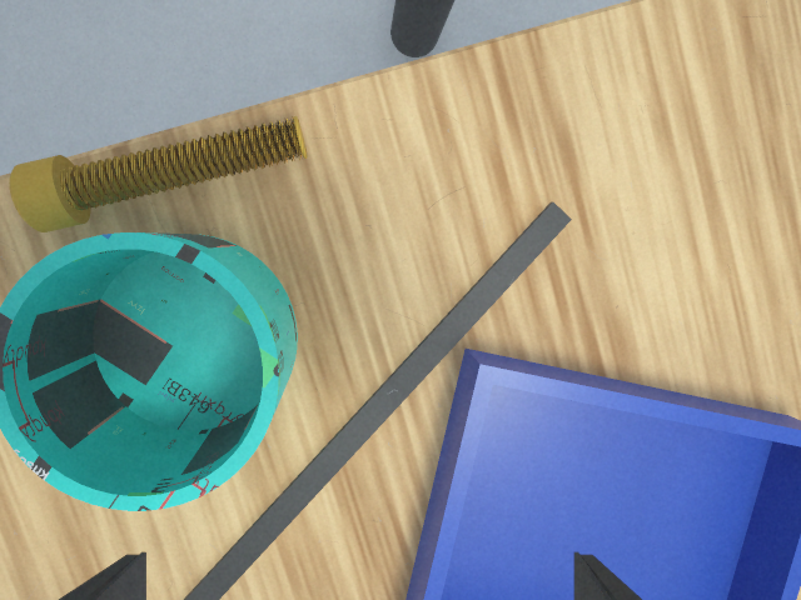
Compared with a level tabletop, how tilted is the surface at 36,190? 1 degree.
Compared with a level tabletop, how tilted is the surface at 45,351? 90 degrees.
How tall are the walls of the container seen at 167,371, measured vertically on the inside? 5.7 cm.
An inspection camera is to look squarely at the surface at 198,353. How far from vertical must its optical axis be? 0 degrees.
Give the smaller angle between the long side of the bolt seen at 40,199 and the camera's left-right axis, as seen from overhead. 13 degrees.
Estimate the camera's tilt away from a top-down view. 8 degrees.
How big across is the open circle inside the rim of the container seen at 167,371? 7.3 cm.
